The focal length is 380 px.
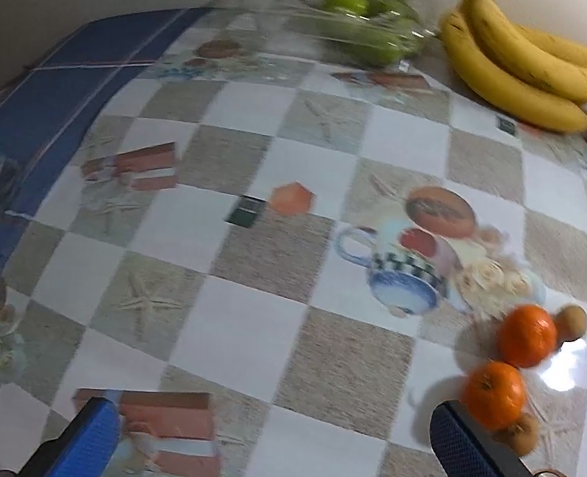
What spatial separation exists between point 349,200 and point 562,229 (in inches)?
6.70

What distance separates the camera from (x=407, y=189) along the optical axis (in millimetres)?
258

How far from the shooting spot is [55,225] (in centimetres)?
26.4

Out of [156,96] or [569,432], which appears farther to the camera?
[156,96]

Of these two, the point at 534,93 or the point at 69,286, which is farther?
the point at 534,93

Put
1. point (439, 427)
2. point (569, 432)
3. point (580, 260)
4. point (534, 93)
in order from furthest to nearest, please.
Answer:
point (534, 93) > point (580, 260) > point (569, 432) > point (439, 427)

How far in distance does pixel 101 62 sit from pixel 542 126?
50.5 centimetres

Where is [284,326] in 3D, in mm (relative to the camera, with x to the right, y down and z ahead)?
(-5, 51, 211)

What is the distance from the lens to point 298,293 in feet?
0.73

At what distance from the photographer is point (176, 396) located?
0.627 ft

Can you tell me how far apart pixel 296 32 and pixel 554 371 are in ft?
1.22

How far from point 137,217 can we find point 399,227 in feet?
0.61

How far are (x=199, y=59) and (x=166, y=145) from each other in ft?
0.46

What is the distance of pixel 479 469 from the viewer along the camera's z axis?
7.2 cm

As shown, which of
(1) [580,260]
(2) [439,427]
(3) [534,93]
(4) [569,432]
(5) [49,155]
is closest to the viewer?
(2) [439,427]

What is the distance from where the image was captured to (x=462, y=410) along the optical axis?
0.306 ft

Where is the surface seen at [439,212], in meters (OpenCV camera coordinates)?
(0.101, -0.020, 0.247)

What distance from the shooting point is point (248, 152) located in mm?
282

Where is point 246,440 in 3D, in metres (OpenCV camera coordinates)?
(-0.024, 0.107, 0.177)

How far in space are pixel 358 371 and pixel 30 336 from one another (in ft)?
0.74

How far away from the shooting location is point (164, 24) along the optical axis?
1.439ft

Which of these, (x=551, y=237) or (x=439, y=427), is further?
(x=551, y=237)

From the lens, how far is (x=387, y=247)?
23.4cm
